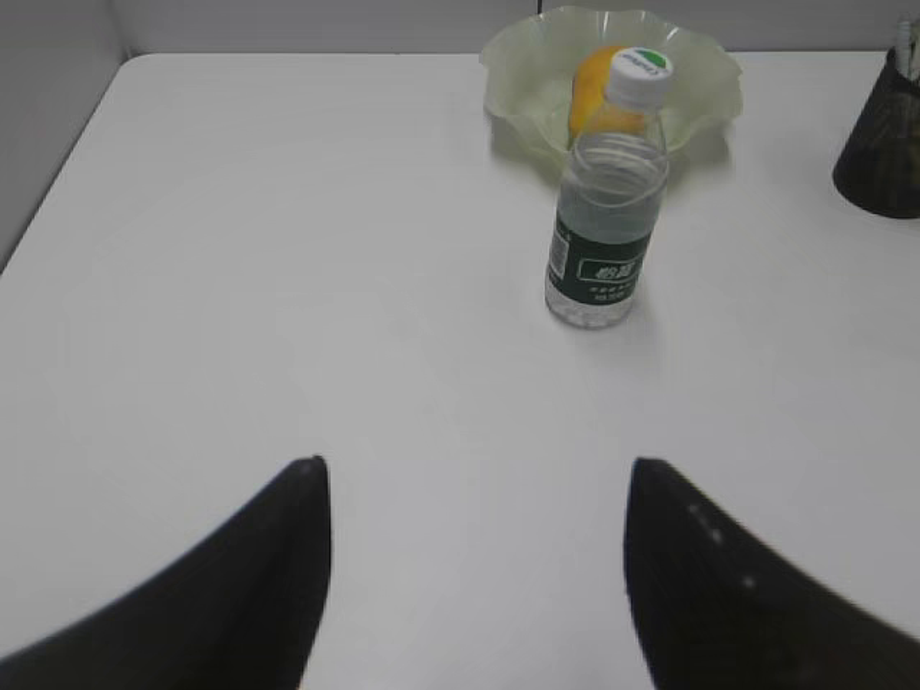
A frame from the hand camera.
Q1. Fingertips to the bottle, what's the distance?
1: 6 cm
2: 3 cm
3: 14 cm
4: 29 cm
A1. 4

